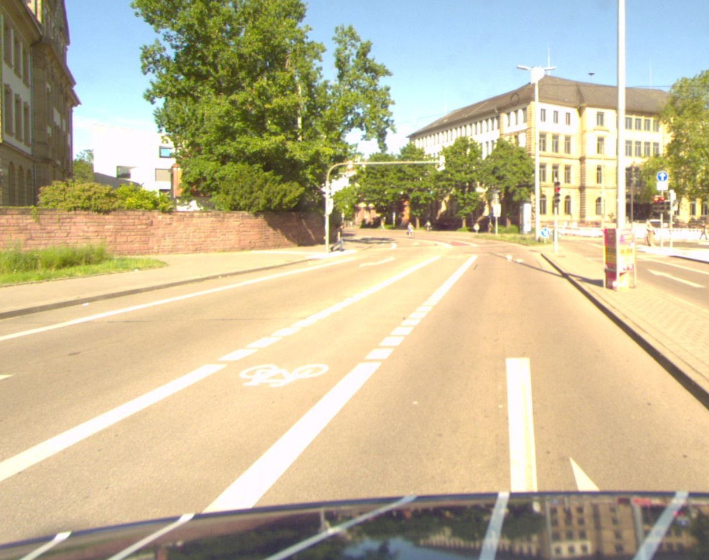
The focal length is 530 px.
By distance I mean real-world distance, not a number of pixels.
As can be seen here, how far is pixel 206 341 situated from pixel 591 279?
9.09 m

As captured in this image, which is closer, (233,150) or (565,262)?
(565,262)

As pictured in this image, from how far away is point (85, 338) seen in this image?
1017 centimetres

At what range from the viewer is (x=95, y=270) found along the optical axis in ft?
64.7

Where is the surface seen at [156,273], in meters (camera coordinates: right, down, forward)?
(-6.15, -0.33, 20.33)

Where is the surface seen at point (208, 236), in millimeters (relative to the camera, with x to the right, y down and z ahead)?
(-7182, -2430, 31546)

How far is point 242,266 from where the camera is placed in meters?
22.9

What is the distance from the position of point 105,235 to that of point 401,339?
23300mm

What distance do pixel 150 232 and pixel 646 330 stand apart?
26.5 m

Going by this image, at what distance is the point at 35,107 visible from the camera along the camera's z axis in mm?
46750

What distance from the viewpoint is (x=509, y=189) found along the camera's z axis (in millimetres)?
66272

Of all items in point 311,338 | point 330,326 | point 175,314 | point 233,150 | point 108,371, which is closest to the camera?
point 108,371

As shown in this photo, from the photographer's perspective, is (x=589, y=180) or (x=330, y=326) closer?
(x=330, y=326)

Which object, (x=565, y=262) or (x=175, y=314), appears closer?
(x=175, y=314)

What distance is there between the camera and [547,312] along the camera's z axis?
921cm

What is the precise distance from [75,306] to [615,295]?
38.0ft

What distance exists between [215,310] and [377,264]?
11.7 metres

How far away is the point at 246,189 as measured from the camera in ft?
107

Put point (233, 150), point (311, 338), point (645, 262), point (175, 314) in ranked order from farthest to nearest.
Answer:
1. point (233, 150)
2. point (645, 262)
3. point (175, 314)
4. point (311, 338)

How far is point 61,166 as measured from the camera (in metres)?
54.1

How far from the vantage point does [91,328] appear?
435 inches

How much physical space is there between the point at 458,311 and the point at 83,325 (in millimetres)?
6852

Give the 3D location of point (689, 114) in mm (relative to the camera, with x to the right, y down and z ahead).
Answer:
(39456, -19413, 53192)
